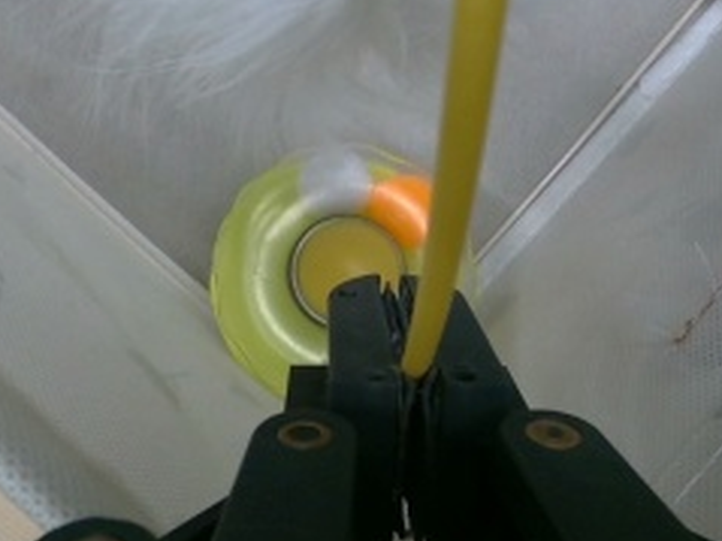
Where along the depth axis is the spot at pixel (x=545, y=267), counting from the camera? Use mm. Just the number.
243
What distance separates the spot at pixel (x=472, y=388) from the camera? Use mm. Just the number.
80
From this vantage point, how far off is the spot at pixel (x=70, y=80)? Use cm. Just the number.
25.5
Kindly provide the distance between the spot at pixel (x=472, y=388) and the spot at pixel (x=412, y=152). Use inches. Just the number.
7.6
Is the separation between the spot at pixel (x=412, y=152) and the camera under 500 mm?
yes
